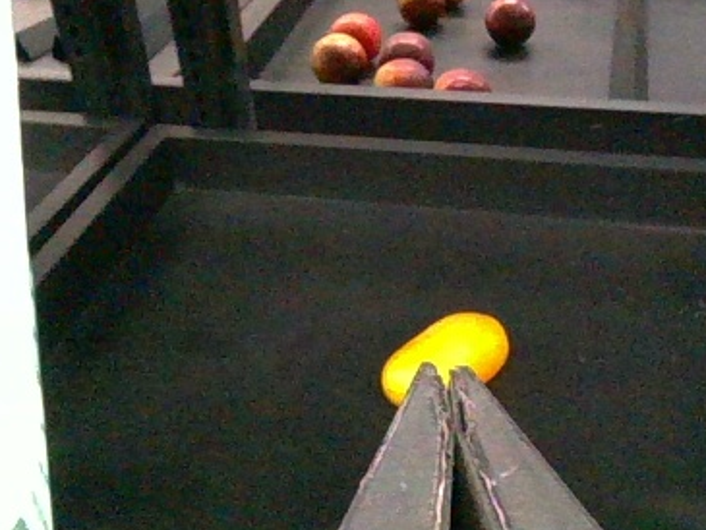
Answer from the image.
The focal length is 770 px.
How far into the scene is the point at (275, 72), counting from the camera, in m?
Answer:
1.127
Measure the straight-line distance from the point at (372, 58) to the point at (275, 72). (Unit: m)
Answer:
0.144
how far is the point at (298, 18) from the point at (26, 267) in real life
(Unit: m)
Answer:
1.105
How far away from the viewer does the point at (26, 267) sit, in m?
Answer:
0.266
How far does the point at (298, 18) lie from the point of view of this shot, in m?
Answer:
1.288
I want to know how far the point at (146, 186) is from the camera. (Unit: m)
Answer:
0.856
